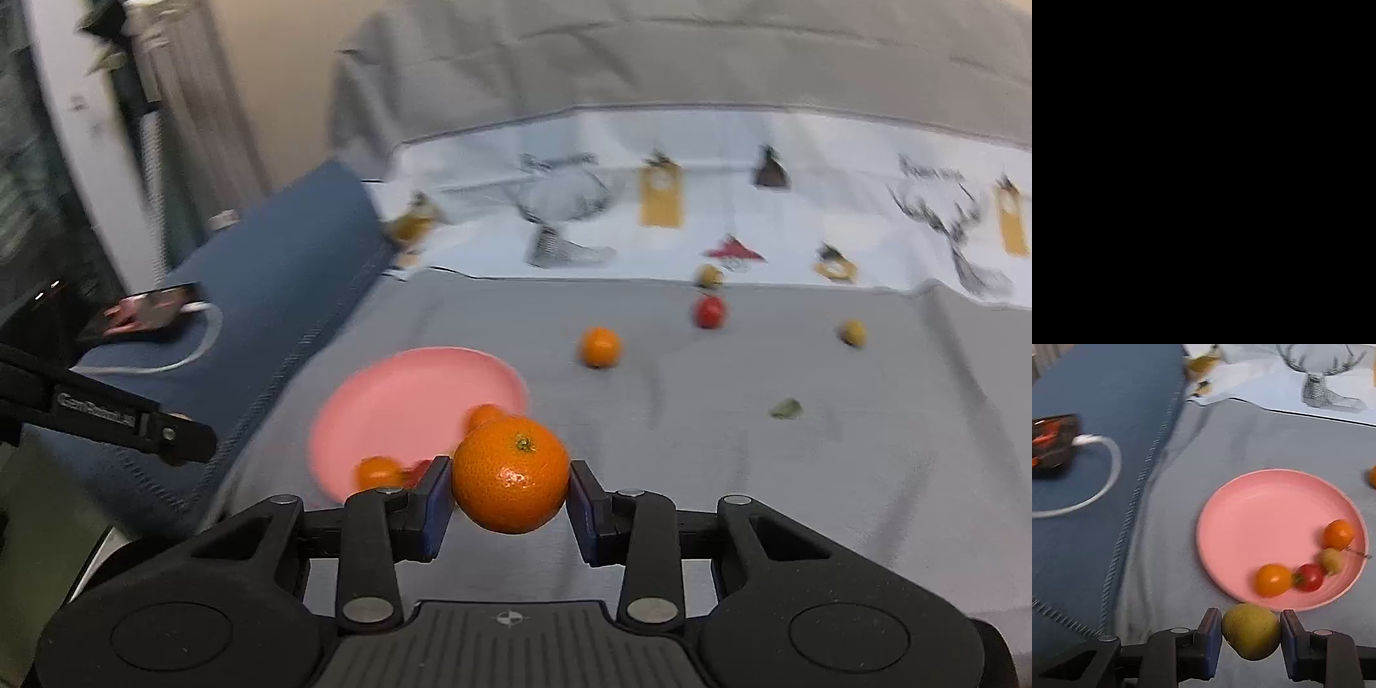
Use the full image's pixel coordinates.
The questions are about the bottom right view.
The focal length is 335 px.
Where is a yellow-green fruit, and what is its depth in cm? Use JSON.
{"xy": [1251, 631], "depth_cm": 12.9}
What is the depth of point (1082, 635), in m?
0.259
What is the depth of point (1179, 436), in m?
0.510
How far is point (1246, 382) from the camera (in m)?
0.603
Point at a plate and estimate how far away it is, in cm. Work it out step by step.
Position in the image: (1253, 510)
Opposite edges: (1198, 516), (1362, 560)
Size in the image = √((1362 − 1198)² + (560 − 516)²) = 170 px
True size ≈ 20.0 cm
Distance = focal length × true size / size in the image = 335 × 20.0 / 170 = 39.4 cm
